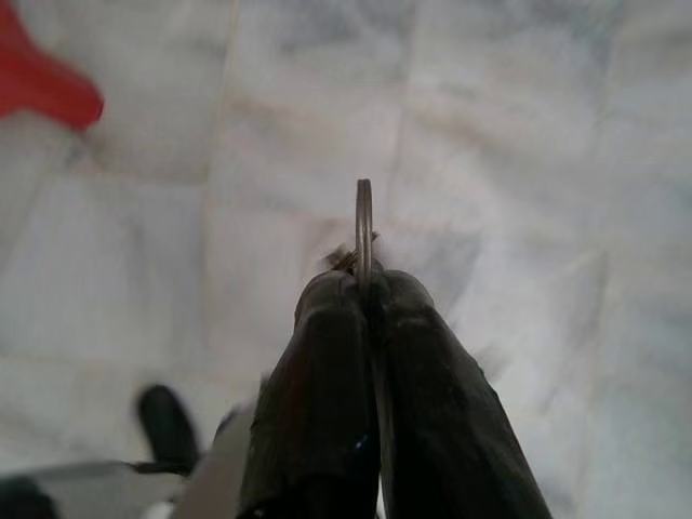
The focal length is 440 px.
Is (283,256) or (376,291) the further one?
(283,256)

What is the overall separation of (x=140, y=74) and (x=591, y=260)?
0.781 m

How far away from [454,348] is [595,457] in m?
0.757

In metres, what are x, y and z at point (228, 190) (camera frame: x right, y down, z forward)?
(-0.184, -0.100, 0.678)

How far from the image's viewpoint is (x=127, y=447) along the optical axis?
2.259 feet

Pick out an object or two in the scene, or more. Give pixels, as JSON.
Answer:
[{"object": "thin metal key ring", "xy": [363, 230]}]

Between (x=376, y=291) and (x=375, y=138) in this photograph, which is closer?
(x=376, y=291)

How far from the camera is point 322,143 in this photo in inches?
26.47

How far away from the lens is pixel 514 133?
658mm

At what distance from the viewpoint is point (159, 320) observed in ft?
2.240

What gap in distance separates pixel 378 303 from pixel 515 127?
0.662m

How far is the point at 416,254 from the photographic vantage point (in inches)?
26.16

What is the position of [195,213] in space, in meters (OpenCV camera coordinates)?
(-0.237, -0.065, 0.681)

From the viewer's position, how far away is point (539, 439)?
2.177 ft

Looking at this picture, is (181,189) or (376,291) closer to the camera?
(376,291)

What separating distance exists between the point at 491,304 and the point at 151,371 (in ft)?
1.769

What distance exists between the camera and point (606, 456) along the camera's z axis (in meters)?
0.660

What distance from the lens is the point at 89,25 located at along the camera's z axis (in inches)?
30.40
